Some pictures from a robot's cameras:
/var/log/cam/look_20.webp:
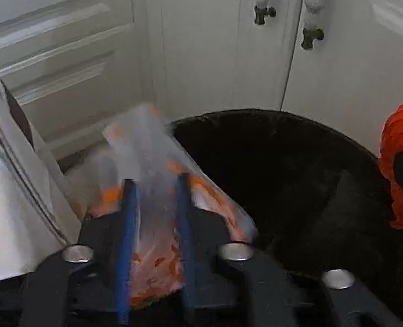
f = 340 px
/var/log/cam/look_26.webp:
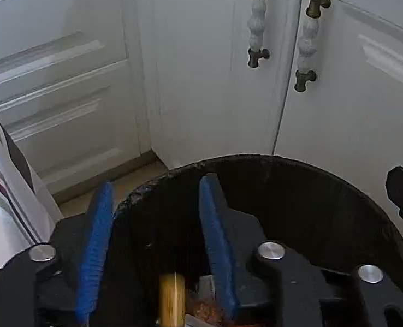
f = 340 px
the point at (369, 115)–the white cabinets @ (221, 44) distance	24.7 cm
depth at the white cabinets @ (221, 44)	47.4 cm
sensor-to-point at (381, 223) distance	27.3 cm
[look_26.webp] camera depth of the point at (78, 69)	63.9 cm
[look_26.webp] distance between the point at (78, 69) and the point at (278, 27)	44.4 cm
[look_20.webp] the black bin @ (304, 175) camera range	32.6 cm
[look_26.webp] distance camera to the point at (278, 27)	36.8 cm
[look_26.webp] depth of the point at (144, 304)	32.9 cm
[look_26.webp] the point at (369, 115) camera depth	32.8 cm
